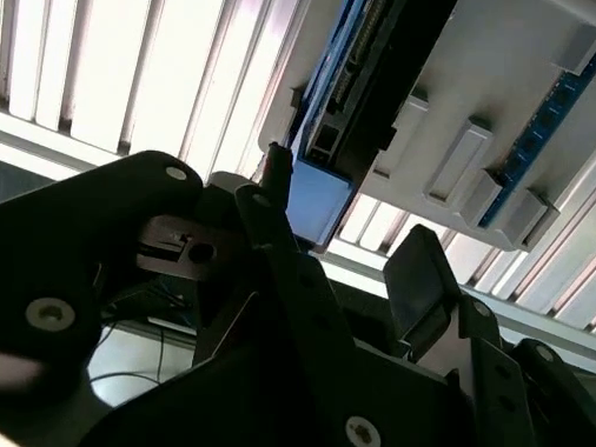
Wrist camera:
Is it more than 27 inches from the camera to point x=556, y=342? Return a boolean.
False
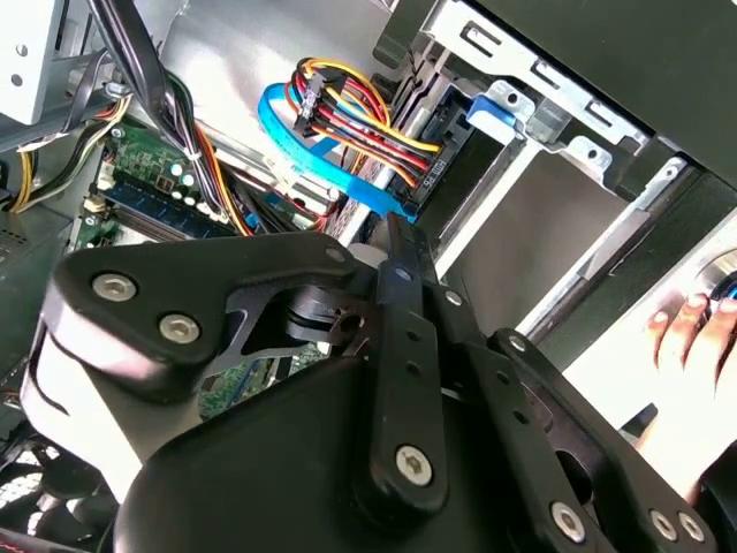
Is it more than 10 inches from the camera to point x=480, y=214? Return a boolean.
False
